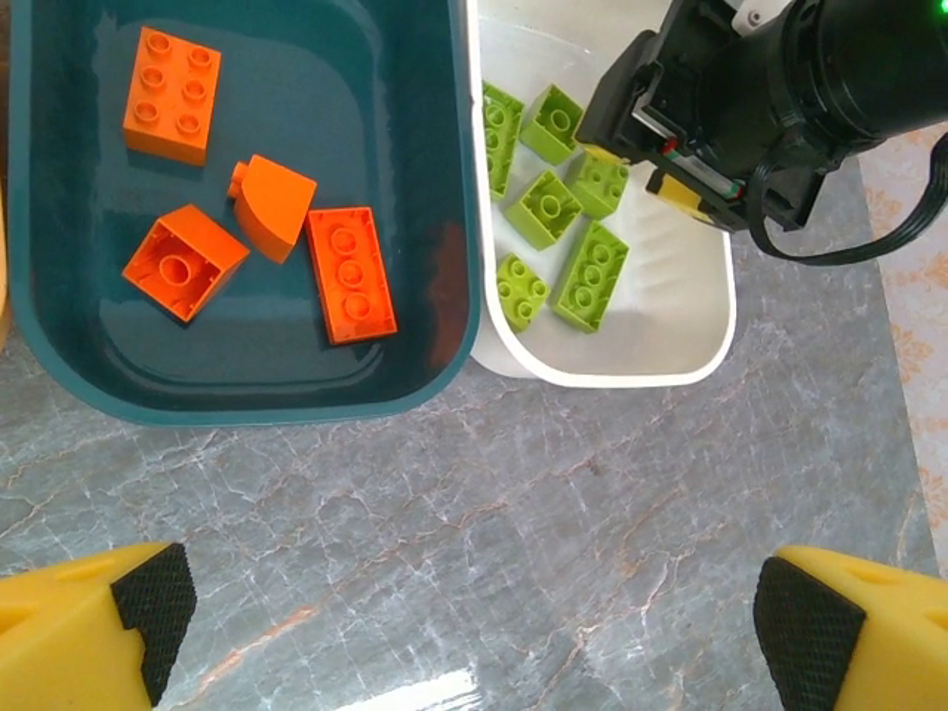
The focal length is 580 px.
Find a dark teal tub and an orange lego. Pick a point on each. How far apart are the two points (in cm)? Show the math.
Dark teal tub: pixel (347, 89), depth: about 30.6 cm
Orange lego: pixel (172, 92), depth: about 24.7 cm
Offset across the image: about 6.9 cm
Depth offset = 30.6 - 24.7 = 5.9 cm
Distance = sqrt(offset across the image^2 + depth offset^2) = sqrt(6.9^2 + 5.9^2) = 9.1 cm
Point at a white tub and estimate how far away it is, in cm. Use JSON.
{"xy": [667, 334], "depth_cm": 35.8}
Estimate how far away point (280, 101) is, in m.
0.29
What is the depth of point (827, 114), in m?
0.20
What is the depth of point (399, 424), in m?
0.30
